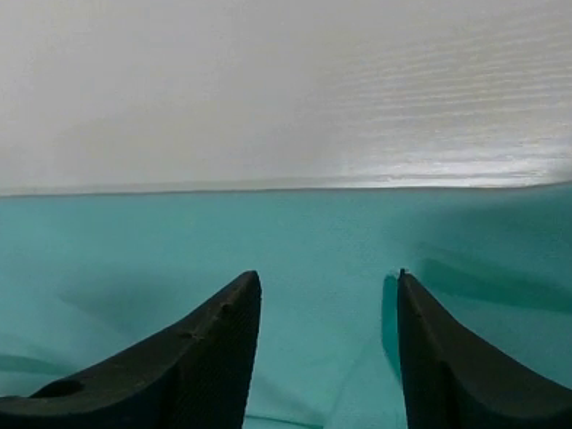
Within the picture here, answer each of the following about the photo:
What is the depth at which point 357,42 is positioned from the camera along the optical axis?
19.5 cm

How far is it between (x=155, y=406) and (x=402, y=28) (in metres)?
0.15

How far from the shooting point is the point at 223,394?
0.367 ft

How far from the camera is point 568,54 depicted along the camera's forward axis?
0.15 metres

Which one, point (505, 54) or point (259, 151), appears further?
point (259, 151)

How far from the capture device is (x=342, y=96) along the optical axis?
7.94 inches

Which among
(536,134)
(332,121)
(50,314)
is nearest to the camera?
(536,134)

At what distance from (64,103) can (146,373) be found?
259 mm

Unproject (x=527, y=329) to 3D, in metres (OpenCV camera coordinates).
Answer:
(0.073, 0.035, 0.166)

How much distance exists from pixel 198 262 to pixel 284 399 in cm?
7.1

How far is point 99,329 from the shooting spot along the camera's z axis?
0.32m

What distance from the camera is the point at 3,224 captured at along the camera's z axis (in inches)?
14.60

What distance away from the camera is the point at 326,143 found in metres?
0.21

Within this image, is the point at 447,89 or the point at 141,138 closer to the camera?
the point at 447,89

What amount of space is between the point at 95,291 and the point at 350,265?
16.7 centimetres

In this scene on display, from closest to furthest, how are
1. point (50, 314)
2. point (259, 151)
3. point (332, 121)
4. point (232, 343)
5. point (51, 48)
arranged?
point (232, 343) → point (332, 121) → point (259, 151) → point (51, 48) → point (50, 314)

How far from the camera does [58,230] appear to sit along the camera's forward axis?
1.088 feet

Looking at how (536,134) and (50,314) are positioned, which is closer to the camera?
(536,134)

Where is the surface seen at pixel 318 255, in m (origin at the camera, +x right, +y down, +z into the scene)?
(0.012, 0.015, 0.216)

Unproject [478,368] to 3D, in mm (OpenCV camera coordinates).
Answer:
(29, 23, 83)

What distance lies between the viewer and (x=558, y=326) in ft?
0.53

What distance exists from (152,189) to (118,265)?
0.160 ft
